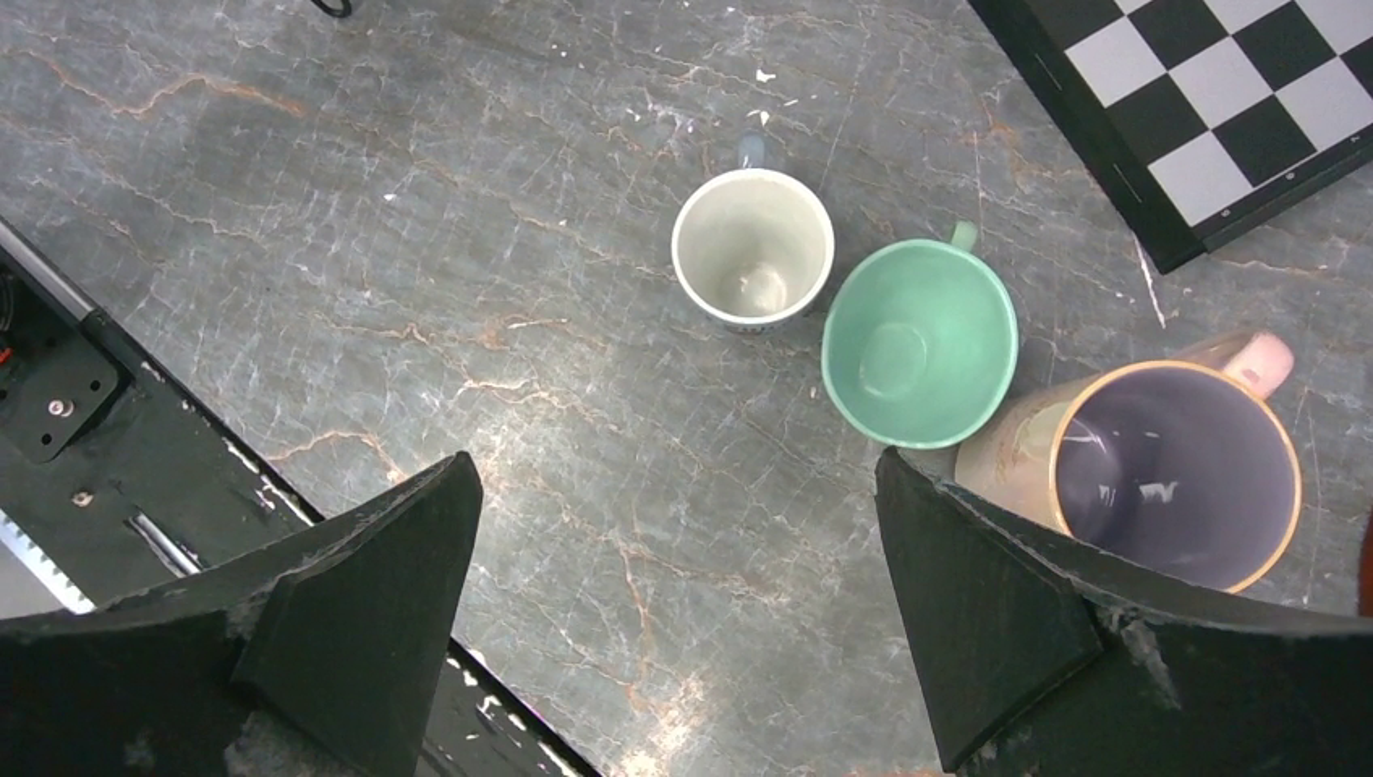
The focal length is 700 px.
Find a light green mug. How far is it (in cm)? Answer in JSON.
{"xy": [922, 339], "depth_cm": 36.9}
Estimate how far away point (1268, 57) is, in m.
0.34
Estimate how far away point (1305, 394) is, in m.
0.36
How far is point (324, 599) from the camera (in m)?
0.09
